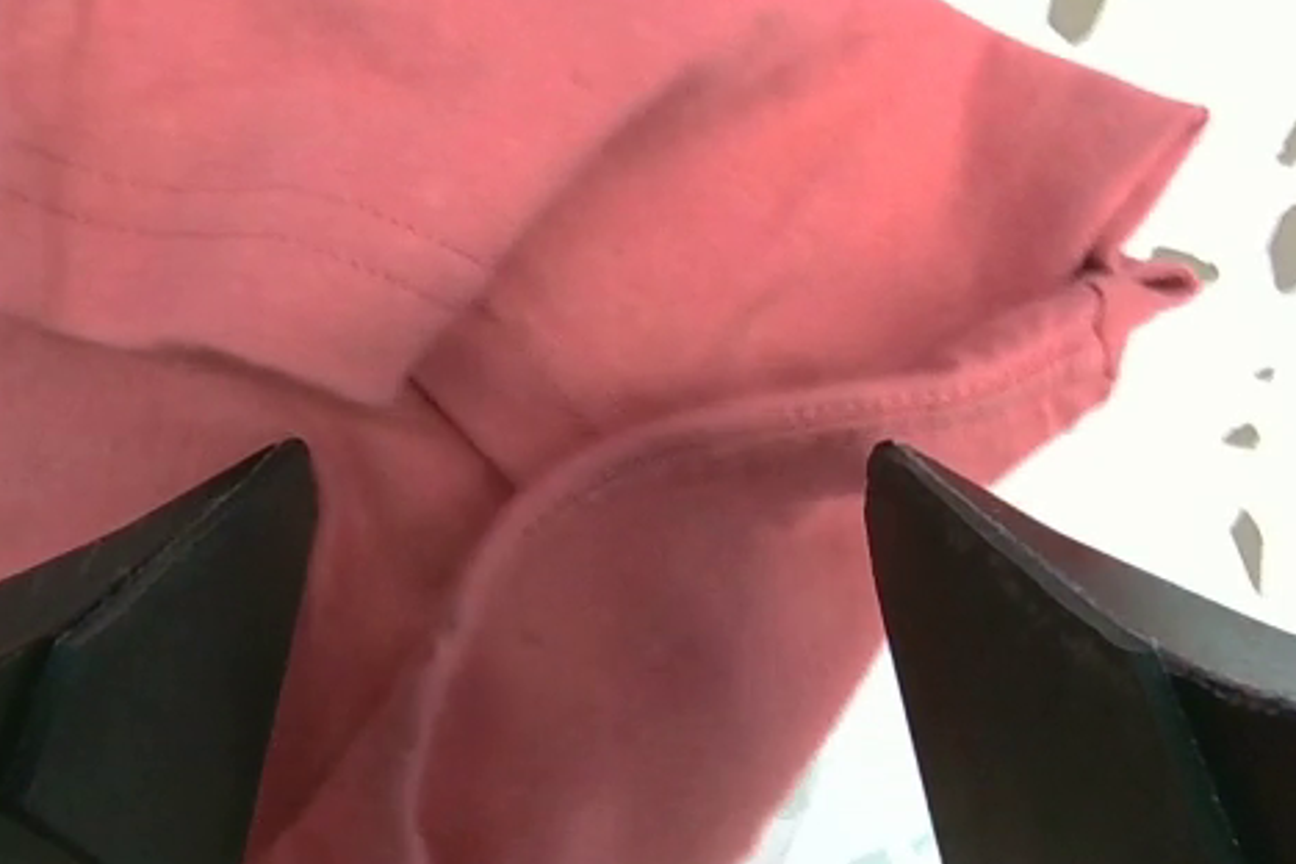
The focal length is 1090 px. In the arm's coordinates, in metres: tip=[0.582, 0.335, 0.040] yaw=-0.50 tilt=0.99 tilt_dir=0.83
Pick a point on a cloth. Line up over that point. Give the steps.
Cloth: pixel (164, 114)
Where the gripper would land: (570, 469)
Gap right in the picture ≈ -0.056 m
Gap up in the picture ≈ 0.046 m
Picture right, in the arm's axes = (cos(yaw), sin(yaw)) = (cos(-0.50), sin(-0.50)) = (0.878, -0.479)
Picture up, in the arm's axes = (-sin(yaw), cos(yaw)) = (0.479, 0.878)
Move = gap right × picture right + gap up × picture up = -0.056 × (0.878, -0.479) + 0.046 × (0.479, 0.878) = (-0.027, 0.067) m
New position = tip + move = (0.582, 0.335) + (-0.027, 0.067) = (0.555, 0.402) m
Length of the move = √((-0.027)² + 0.067²) = 0.072 m
Lined up to begin with (within 0.02 m)? 0.072 ≥ 0.02, so no
